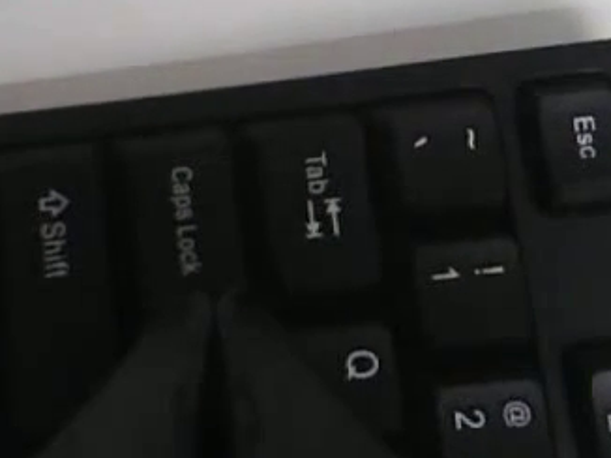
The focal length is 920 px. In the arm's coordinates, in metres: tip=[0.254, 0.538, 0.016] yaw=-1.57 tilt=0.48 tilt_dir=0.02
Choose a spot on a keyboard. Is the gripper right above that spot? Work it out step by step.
Keyboard: pixel (488, 243)
Spot straight below the gripper: (209, 385)
Gap right in the image: about 0.038 m
Gap up in the image: about 0.022 m
Image right, in the arm's axes = (cos(yaw), sin(yaw)) = (cos(-1.57), sin(-1.57)) = (0.001, -1.000)
Image up, in the arm's axes = (-sin(yaw), cos(yaw)) = (1.000, 0.001)
Move = gap right * image right + gap up * image up = 0.038 * (0.001, -1.000) + 0.022 * (1.000, 0.001) = (0.022, -0.038) m
Goal = tip + move = (0.254, 0.538) + (0.022, -0.038) = (0.276, 0.500) m
Length of the move = sqrt(0.022^2 + (-0.038)^2) = 0.044 m
Lined up (within 0.02 m)? 0.044 >= 0.02, so no
